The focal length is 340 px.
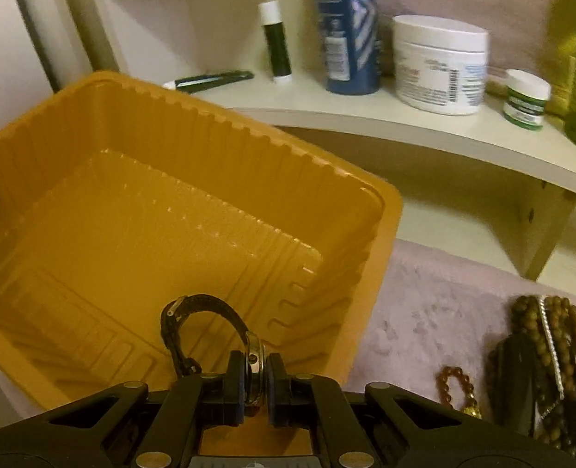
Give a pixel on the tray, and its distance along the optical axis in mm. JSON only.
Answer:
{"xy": [144, 217], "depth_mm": 255}

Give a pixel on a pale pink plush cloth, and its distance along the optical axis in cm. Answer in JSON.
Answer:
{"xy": [431, 300], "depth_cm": 22.5}

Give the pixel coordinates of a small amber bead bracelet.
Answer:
(456, 386)

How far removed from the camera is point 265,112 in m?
0.245

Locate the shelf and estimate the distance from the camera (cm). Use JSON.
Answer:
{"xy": [417, 129], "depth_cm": 20.1}

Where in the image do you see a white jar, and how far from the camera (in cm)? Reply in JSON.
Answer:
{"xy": [438, 64], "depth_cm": 18.6}

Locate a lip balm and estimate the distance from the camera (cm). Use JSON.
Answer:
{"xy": [276, 44], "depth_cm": 25.1}

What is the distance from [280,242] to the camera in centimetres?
26.8

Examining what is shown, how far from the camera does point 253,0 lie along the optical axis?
262 mm

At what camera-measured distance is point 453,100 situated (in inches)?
7.80

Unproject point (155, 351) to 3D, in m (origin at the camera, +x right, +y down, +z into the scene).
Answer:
(-0.082, 0.072, 0.195)

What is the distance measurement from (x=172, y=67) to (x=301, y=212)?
198 mm

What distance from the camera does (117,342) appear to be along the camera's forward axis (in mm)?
192

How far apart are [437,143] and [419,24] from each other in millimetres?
79

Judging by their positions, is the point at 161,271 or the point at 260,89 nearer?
the point at 161,271

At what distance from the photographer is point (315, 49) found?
275mm

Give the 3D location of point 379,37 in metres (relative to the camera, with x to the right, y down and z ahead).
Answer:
(0.069, -0.144, 0.218)

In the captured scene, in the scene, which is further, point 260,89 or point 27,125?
point 260,89

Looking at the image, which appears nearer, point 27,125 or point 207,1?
point 27,125

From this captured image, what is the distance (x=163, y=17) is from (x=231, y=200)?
196 millimetres

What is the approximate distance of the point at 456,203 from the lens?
0.301 metres

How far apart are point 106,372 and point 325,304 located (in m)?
0.141

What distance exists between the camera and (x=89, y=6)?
0.306 metres
